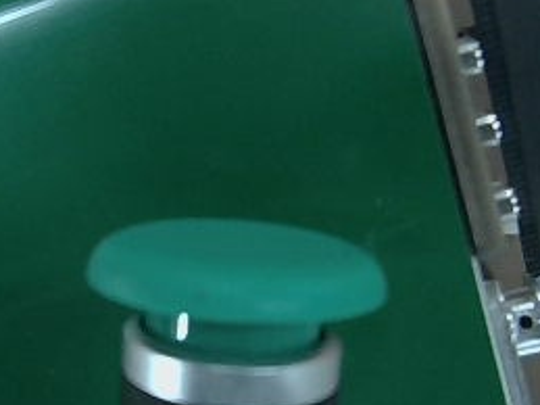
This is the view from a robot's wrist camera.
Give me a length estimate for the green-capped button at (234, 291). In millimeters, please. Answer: Approximately 43mm.
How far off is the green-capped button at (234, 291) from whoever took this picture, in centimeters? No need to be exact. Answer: Approximately 14cm.
